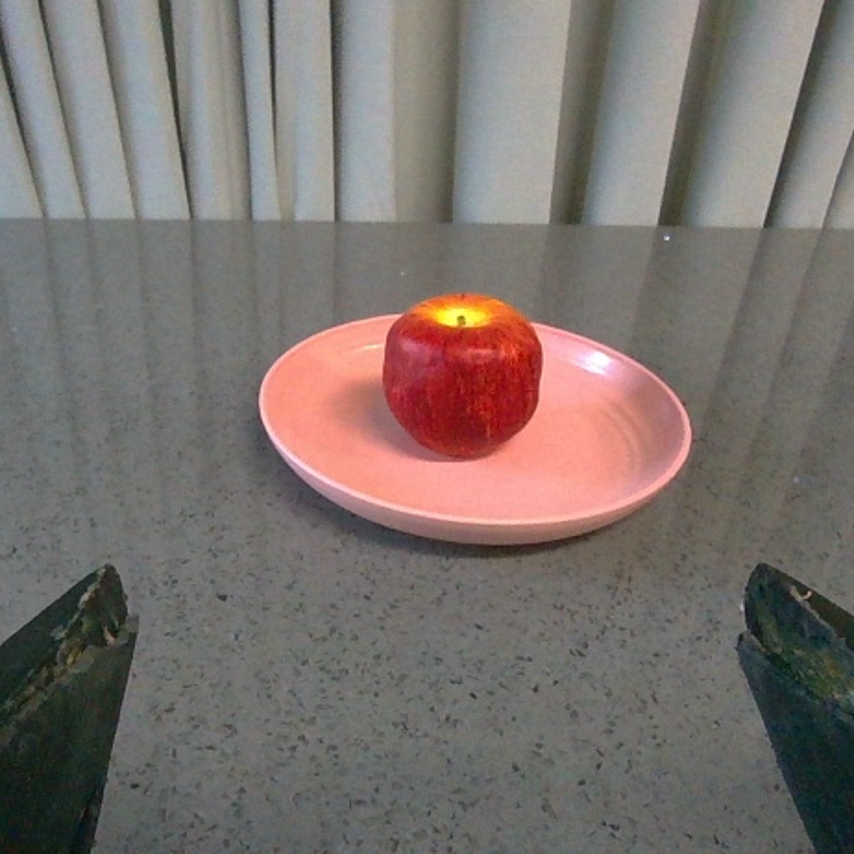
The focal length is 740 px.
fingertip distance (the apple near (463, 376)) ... 20.8 cm
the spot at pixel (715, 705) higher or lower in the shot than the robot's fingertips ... lower
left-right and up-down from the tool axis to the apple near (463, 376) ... right: 3.5 cm, down: 6.6 cm
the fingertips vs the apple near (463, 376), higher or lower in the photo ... lower
